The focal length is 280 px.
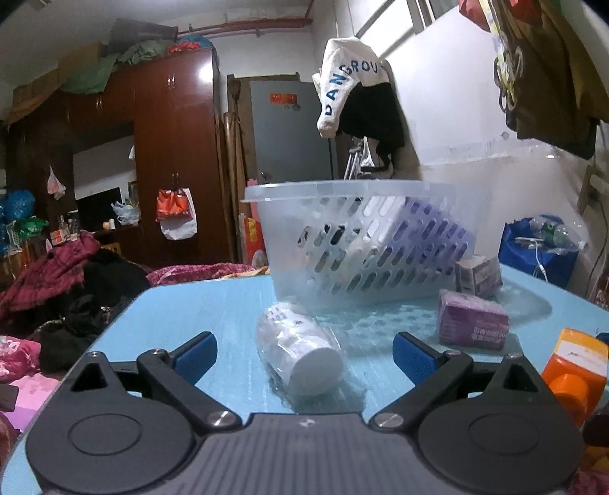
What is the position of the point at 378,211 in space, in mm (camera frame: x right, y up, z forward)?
(72, 57, 264)

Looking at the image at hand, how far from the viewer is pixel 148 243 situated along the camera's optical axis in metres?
2.297

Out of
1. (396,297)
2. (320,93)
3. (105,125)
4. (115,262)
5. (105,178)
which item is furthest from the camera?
(105,178)

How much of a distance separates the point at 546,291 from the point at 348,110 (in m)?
1.237

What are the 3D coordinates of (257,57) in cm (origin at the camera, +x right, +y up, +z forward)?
(-51.1, 234.8, 244.5)

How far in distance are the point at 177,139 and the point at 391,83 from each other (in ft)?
5.860

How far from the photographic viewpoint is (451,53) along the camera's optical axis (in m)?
0.778

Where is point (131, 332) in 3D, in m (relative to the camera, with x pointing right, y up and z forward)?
(-0.185, -0.067, 0.261)

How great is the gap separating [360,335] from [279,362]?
10.4 centimetres

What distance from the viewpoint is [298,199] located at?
0.249 m

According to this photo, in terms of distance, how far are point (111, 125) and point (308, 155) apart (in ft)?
6.523

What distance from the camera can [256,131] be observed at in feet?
8.143

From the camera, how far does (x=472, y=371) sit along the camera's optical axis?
0.091 m

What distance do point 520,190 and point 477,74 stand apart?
46.8cm

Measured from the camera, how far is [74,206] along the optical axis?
7.694 feet

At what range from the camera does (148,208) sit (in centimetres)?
221.9

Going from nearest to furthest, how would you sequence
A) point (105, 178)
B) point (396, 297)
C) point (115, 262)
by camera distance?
point (396, 297), point (115, 262), point (105, 178)

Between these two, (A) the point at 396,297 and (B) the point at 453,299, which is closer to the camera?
(B) the point at 453,299

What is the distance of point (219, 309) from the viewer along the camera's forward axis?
31.5 cm

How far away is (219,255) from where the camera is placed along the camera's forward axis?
2441 mm

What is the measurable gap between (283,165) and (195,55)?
142.3 cm

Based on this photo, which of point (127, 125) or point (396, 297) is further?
point (127, 125)

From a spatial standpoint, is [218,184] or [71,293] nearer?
[71,293]
